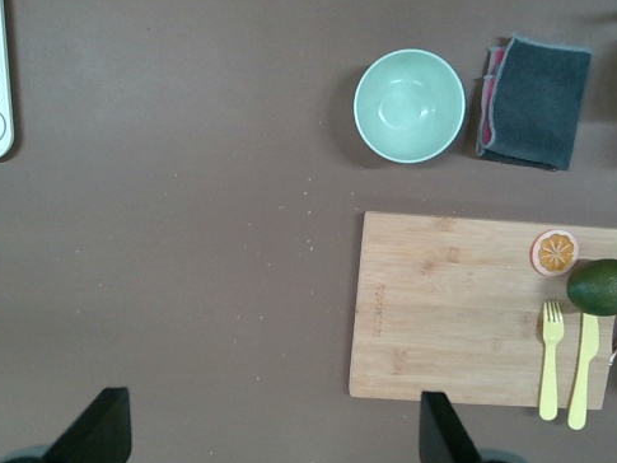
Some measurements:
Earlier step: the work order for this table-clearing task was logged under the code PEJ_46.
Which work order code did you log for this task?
PEJ_46

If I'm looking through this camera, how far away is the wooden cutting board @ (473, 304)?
About 603 millimetres

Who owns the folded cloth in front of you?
The photo can't tell me that.

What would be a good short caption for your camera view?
Tabletop with bowl, cloth and cutting board

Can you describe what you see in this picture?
A grey-brown surface holds a mint-green bowl, a folded dark cloth and a wooden board with an orange slice, a dark green fruit, and a yellow fork and knife, with black gripper fingers at the bottom edge.

